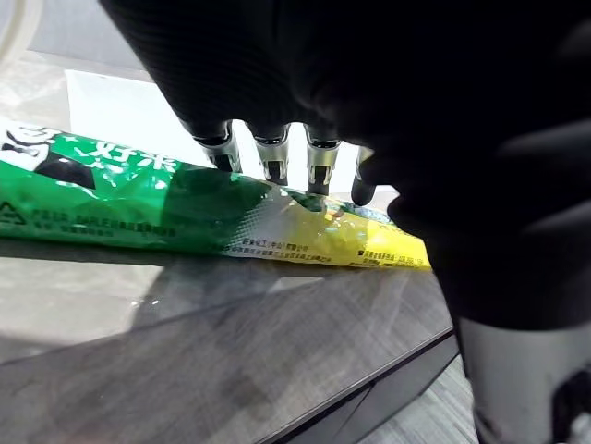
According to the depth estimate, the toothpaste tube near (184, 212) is 10.5cm from the camera.
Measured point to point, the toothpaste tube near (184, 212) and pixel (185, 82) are 4.7cm apart.
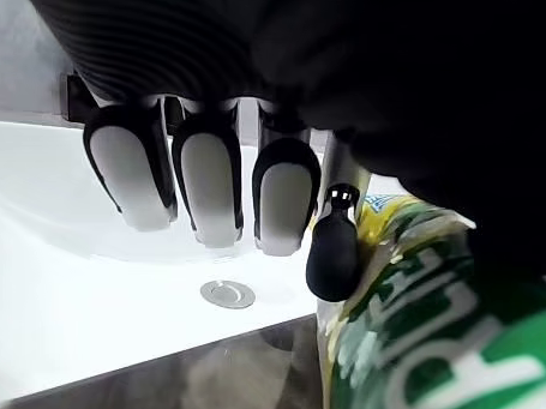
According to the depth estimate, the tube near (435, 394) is 5.9cm from the camera.
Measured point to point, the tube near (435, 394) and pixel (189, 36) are 7.5cm apart.
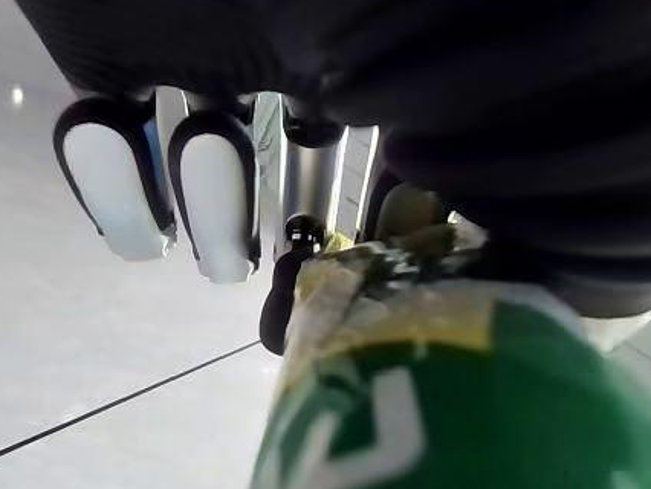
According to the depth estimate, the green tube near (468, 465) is 5.7cm from the camera.
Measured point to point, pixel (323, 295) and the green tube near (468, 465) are 4.5cm apart.
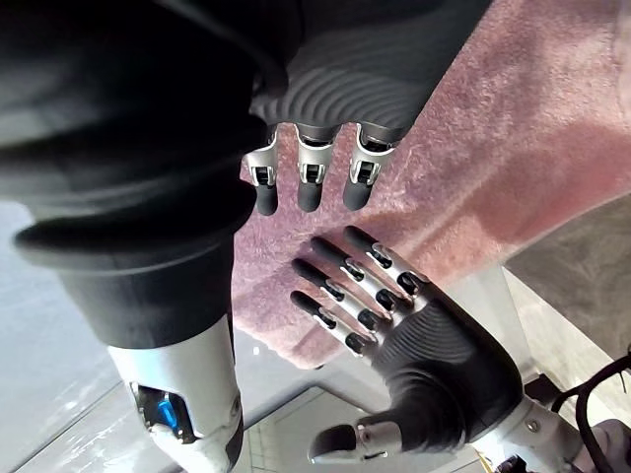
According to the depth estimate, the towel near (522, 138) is 25.0cm from the camera.
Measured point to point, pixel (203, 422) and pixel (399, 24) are 11.7cm apart.
